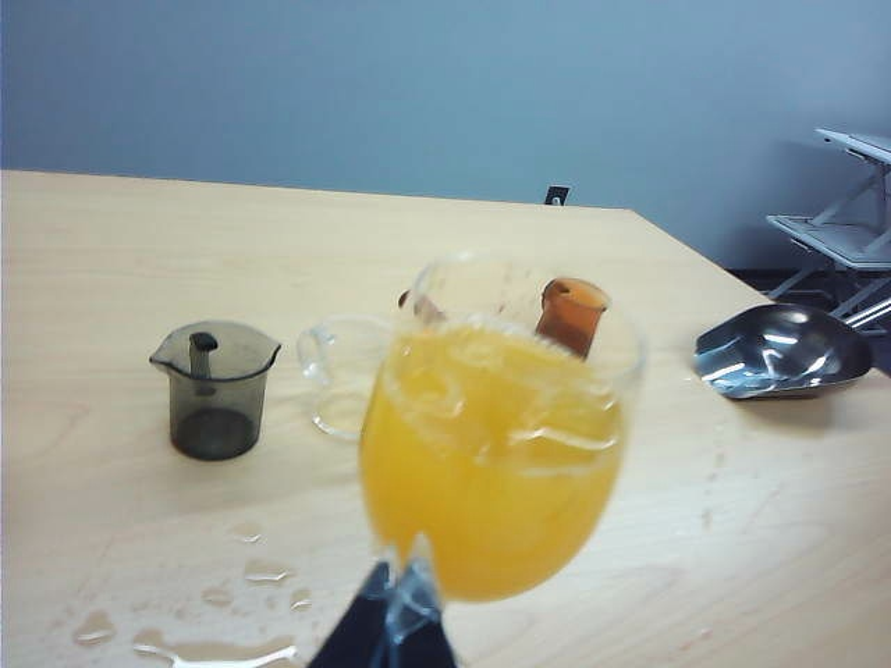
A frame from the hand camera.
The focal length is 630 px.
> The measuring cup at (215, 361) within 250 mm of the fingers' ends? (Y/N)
N
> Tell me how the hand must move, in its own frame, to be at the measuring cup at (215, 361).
138 mm left / 118 mm down / 258 mm forward
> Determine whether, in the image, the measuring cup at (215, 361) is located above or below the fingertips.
above
